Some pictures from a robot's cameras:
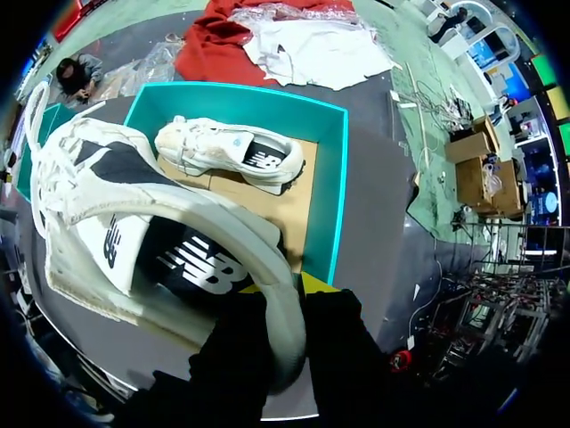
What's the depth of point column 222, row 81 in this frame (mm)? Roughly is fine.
about 1111mm
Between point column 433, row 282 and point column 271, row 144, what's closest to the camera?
point column 271, row 144
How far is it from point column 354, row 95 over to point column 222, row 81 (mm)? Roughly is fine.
about 1082mm
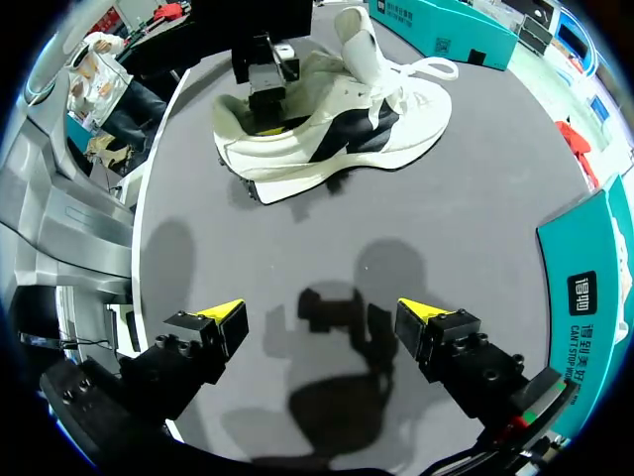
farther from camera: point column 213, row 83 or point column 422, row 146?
point column 213, row 83
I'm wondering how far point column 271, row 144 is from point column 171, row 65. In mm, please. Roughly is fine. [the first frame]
about 1653mm
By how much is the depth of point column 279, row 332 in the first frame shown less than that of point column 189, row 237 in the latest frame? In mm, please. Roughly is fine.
182mm
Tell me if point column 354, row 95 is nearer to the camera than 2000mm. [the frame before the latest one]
yes
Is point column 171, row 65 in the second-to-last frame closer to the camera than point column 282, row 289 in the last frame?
no
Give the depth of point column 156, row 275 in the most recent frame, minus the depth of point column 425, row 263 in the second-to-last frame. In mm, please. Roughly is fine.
-1147mm
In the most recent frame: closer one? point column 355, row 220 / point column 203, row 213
point column 355, row 220
